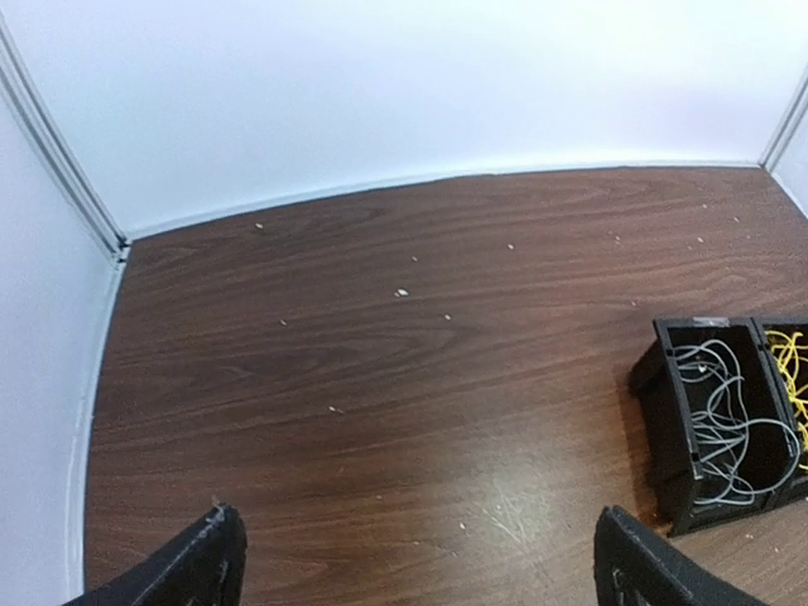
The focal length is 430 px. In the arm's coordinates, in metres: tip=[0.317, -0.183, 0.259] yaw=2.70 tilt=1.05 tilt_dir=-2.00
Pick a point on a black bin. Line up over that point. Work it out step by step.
Black bin: pixel (669, 400)
Where the gripper would land: (422, 568)
Offset right in the picture ≈ 0.206 m
Offset up in the picture ≈ 0.112 m
Picture right, in the arm's axes = (cos(yaw), sin(yaw)) = (cos(2.70), sin(2.70)) = (-0.904, 0.427)
Picture up, in the arm's axes = (-sin(yaw), cos(yaw)) = (-0.427, -0.904)
Move = offset right × picture right + offset up × picture up = 0.206 × (-0.904, 0.427) + 0.112 × (-0.427, -0.904) = (-0.234, -0.013) m
Goal = tip + move = (0.317, -0.183) + (-0.234, -0.013) = (0.083, -0.196) m
Distance to move = √((-0.234)² + (-0.013)²) = 0.234 m
Lined up already (within 0.02 m)? 0.234 ≥ 0.02, so no
